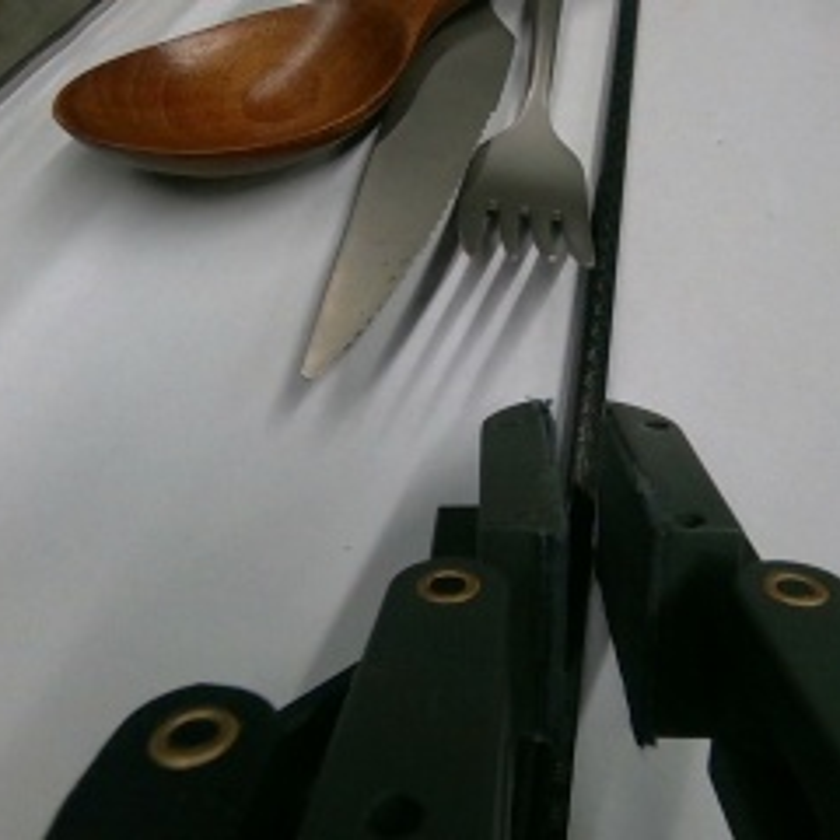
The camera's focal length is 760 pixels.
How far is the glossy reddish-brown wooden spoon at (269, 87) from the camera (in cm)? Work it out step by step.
Real span ≈ 6.4 cm
Endpoints: (93, 144), (423, 39)
Span in pixels = √((423 − 93)² + (144 − 39)²) = 346 px
Depth = focal length × real span ÷ span in pixels = 760 × 6.4 ÷ 346 = 14.1 cm
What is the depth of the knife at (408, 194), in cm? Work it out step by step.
Real span ≈ 1.6 cm
Endpoints: (366, 175), (445, 212)
Span in pixels = √((445 − 366)² + (212 − 175)²) = 87 px
Depth = focal length × real span ÷ span in pixels = 760 × 1.6 ÷ 87 = 14.0 cm
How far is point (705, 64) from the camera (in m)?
0.177
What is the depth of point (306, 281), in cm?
13.2
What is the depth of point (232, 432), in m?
0.116
